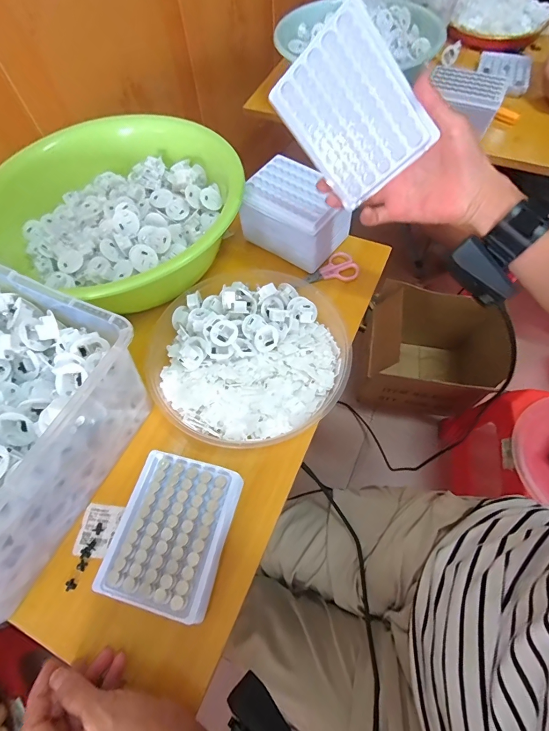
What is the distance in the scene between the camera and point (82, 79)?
2.061 ft

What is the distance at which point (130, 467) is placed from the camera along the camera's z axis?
38.9 centimetres

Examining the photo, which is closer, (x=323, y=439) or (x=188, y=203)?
(x=188, y=203)

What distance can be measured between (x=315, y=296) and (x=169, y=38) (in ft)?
2.472

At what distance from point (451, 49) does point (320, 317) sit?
2.398ft

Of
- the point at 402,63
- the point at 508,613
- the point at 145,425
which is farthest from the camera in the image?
the point at 402,63

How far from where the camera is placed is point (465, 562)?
0.349 m

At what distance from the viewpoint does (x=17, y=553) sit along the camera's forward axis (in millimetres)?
302

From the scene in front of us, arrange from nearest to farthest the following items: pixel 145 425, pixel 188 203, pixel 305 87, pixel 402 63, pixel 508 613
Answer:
pixel 508 613 → pixel 305 87 → pixel 145 425 → pixel 188 203 → pixel 402 63

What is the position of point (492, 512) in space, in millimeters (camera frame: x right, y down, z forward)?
(239, 162, 386)

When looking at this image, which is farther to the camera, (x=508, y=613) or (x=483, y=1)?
(x=483, y=1)

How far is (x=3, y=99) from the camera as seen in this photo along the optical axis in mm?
532

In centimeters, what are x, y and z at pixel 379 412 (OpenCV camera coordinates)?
(28.0, 12.7, 94.7)

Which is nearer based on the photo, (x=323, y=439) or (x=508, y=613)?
(x=508, y=613)

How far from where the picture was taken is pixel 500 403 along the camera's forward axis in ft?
2.165

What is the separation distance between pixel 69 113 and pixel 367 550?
2.721ft

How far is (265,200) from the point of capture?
0.458 metres

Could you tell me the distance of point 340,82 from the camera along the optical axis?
306 mm

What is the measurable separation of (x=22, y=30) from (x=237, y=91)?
770 millimetres

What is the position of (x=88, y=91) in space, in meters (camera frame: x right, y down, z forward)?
(-0.334, -0.490, 0.639)

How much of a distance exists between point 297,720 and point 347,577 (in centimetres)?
15.8

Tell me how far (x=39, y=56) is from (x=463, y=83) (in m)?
0.686

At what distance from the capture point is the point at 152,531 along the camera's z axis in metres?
0.330
